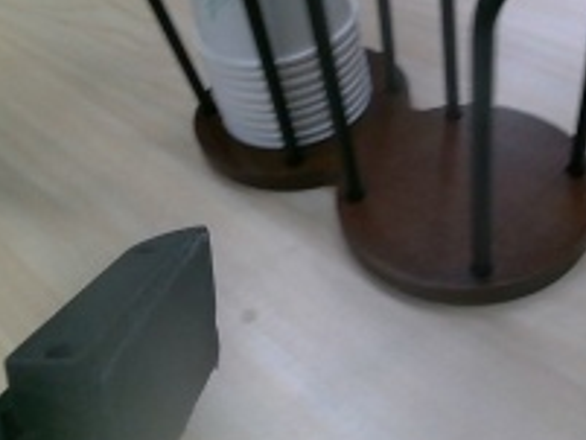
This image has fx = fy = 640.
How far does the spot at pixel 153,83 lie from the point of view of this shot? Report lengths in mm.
378 millimeters from the camera.
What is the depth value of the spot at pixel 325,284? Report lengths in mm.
247 millimeters, roughly.
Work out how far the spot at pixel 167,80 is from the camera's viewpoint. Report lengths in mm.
That's 377 millimeters.
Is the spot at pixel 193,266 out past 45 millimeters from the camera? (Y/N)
Y.
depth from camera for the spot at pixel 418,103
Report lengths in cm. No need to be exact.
31 centimeters or so.
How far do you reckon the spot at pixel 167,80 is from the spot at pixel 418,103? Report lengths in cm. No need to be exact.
~15 centimeters
